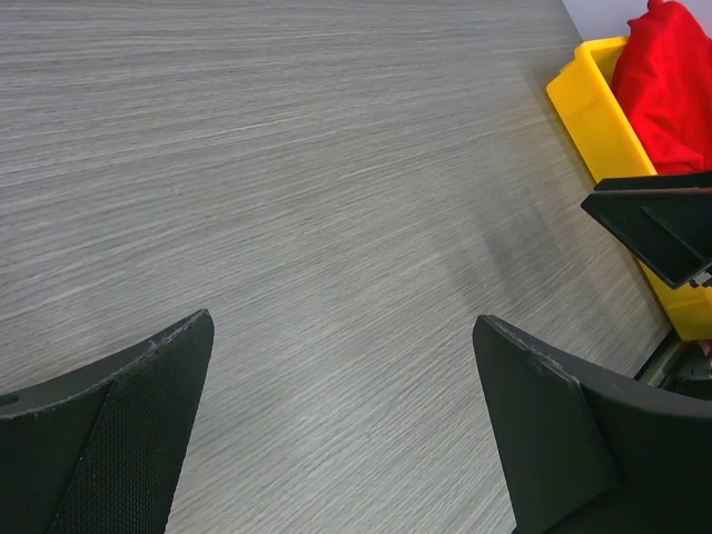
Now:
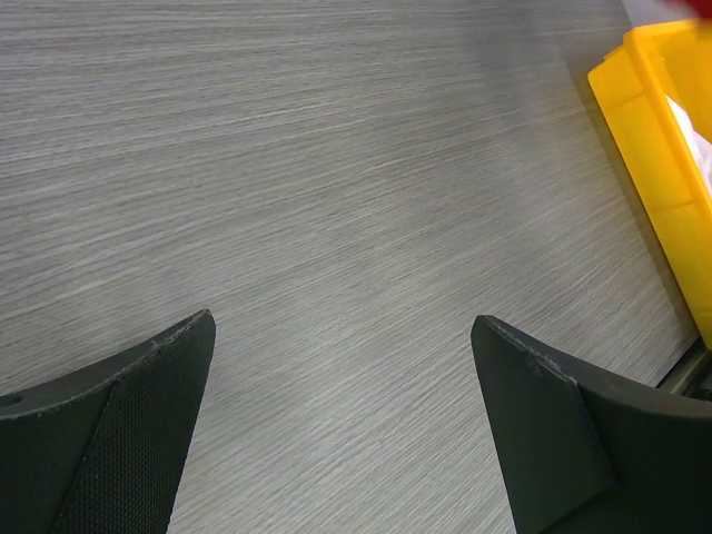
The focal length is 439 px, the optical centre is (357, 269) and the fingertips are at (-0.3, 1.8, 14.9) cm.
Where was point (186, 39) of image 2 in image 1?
[164, 61]
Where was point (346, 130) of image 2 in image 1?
[319, 141]
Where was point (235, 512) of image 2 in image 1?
[225, 507]
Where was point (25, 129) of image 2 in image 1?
[11, 145]
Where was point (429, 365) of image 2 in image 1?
[412, 360]
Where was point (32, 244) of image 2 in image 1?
[19, 251]
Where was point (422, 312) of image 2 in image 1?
[401, 309]
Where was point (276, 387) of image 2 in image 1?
[262, 384]
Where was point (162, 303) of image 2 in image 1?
[148, 305]
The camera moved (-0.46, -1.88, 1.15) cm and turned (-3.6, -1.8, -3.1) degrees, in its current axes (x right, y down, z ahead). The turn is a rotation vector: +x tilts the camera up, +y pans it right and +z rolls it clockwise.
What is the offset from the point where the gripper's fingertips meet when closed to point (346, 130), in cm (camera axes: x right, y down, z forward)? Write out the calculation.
Match in image 1: (319, 141)
Lens distortion: small
Without the rotation = (319, 141) rotated by (3.6, 1.8, 3.1) degrees = (340, 109)
Shift in y = 109 - 130 = -21 px
Pixels from centre = 109 - 269 = -160 px
Depth = (focal length × move down - pixels from centre × move ahead) / shift = (439 × (-1.88) - (-160) × 1.15) / (-21) = (-825.32 - (-184)) / (-21) = -641.32 / (-21) = 30.5 cm
Right of the camera = (x - centre x) × depth / focal length = (346 - 357) × 30.5 / 439 = -0.8 cm
Down from the camera = (y - centre y) × depth / focal length = (130 - 269) × 30.5 / 439 = -9.7 cm
From the fingertips = (right, down, depth) - fingertips = (-0.8, -9.7, 30.5) - (-0.3, 1.8, 14.9) = (-0.5, -11.5, 15.6) cm
Between the fingers? no
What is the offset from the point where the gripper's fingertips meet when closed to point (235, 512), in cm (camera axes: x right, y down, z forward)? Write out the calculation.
Match in image 1: (225, 507)
Lens distortion: small
Without the rotation = (225, 507) rotated by (3.6, 1.8, 3.1) degrees = (232, 464)
Shift in y = 464 - 512 = -48 px
Pixels from centre = 464 - 269 = 195 px
Depth = (focal length × move down - pixels from centre × move ahead) / shift = (439 × (-1.88) - 195 × 1.15) / (-48) = (-825.32 - 224.25) / (-48) = -1049.57 / (-48) = 21.9 cm
Right of the camera ≈ -6.2 cm
Down from the camera ≈ 12.3 cm
From the fingertips = (right, down, depth) - fingertips = (-6.2, 12.3, 21.9) - (-0.3, 1.8, 14.9) = (-5.9, 10.5, 7.0) cm
Between the fingers? no
